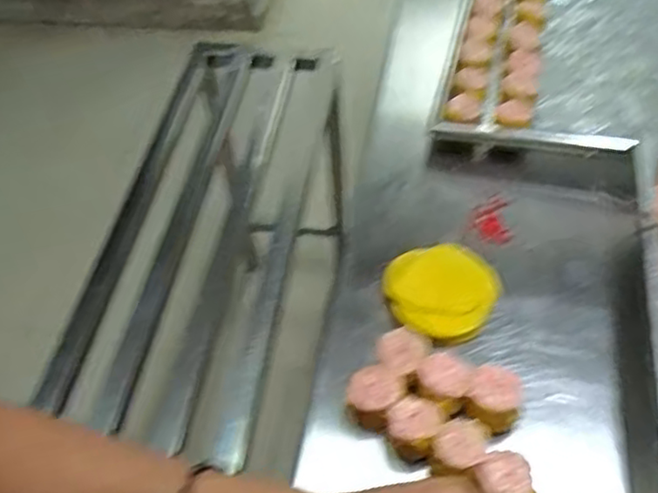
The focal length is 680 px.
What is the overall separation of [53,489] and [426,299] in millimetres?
302

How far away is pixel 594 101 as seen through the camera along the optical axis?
0.701 meters

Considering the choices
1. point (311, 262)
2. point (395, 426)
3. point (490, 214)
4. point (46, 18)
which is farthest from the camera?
point (46, 18)

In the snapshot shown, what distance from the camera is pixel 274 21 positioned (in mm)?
2440

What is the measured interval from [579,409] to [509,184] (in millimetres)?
241

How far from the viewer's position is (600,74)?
73.4 centimetres

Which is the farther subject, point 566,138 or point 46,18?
point 46,18

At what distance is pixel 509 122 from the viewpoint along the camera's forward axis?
2.193 ft

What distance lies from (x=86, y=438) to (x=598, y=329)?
15.30 inches

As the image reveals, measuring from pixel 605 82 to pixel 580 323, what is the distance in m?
0.310

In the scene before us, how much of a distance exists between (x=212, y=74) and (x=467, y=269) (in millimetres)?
750

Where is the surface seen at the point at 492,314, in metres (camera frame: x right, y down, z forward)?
(0.132, 0.055, 0.548)

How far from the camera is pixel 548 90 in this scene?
0.704m

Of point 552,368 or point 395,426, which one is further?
point 552,368

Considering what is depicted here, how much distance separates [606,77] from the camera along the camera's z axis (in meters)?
0.729

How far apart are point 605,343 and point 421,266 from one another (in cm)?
15.7

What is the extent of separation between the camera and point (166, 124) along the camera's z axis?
1.078 m

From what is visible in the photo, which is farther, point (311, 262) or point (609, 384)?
point (311, 262)

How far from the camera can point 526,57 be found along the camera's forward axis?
73.4 cm

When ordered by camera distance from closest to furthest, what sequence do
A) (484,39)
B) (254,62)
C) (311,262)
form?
(484,39) < (254,62) < (311,262)

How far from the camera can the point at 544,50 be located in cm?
75.1

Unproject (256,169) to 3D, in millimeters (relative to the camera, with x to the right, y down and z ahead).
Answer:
(-105, -113, 999)

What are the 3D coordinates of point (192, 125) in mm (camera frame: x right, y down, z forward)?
(-219, -193, 1096)
